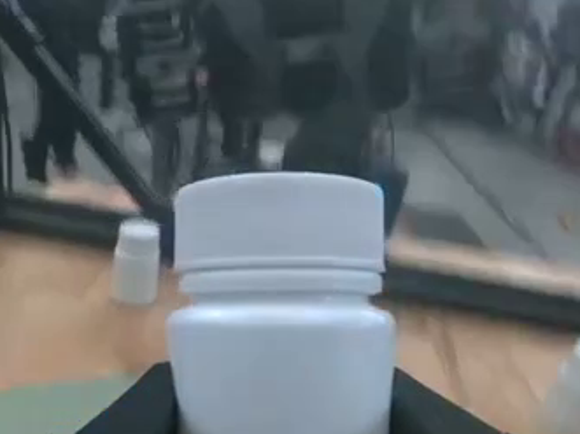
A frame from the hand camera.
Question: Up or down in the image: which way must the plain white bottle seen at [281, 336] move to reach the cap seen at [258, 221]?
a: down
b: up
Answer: b

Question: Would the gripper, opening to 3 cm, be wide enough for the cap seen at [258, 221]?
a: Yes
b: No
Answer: a

